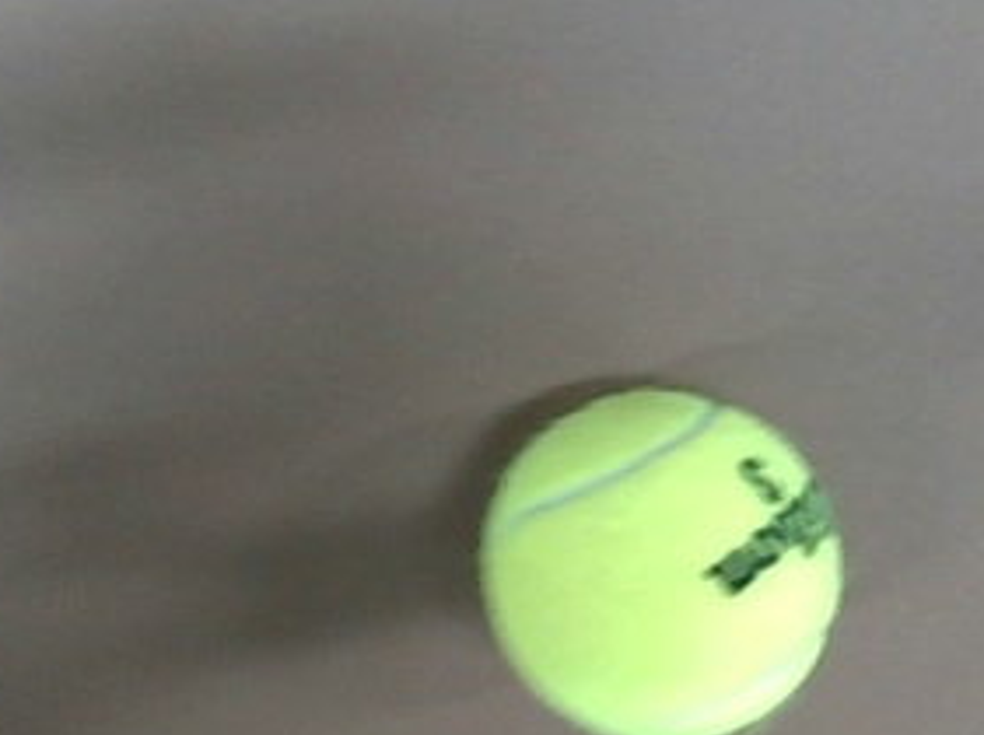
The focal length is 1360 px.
Operator: Quick check: width of the yellow-green tennis ball?
Robot: 71 millimeters
Operator: How far is the yellow-green tennis ball from where the picture was taken?
Robot: 251 millimeters
